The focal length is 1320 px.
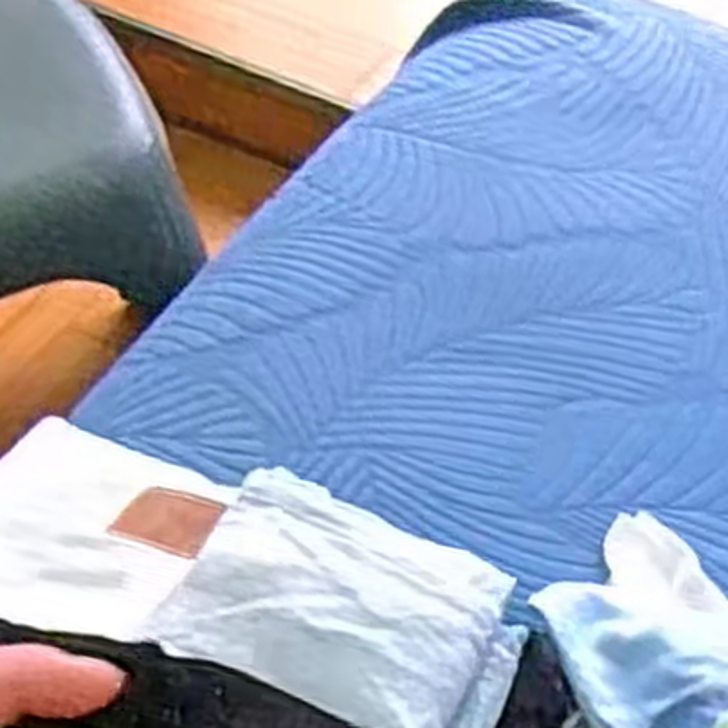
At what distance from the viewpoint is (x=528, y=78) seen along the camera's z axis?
1.18 meters

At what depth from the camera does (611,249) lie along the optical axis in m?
1.05

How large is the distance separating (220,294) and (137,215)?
5.79 inches

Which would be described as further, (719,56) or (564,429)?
(719,56)

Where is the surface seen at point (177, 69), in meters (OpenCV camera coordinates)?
(-0.222, -0.358, 1.744)

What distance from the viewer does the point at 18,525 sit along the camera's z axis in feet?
2.37

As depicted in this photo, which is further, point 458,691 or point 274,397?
point 274,397

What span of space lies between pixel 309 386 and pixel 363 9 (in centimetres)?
182.4

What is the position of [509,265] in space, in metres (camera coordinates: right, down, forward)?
(0.112, -0.075, 1.029)

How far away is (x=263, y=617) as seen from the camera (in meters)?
0.62

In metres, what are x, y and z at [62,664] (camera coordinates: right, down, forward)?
(-0.063, 0.064, 0.288)

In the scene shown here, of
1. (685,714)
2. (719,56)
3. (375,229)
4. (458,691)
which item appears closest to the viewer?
(458,691)

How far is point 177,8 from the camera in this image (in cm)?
257.5

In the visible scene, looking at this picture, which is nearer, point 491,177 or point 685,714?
point 685,714

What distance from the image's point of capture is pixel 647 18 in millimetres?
1243

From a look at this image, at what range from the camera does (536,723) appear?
717mm

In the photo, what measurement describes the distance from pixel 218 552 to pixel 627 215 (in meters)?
0.54

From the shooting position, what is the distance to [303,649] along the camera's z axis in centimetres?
61.2

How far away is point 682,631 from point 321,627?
0.23m

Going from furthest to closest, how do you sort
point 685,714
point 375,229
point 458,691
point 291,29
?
point 291,29, point 375,229, point 685,714, point 458,691

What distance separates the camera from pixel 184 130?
1.77 metres

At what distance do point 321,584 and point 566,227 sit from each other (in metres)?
0.50

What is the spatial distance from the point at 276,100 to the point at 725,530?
43.57 inches
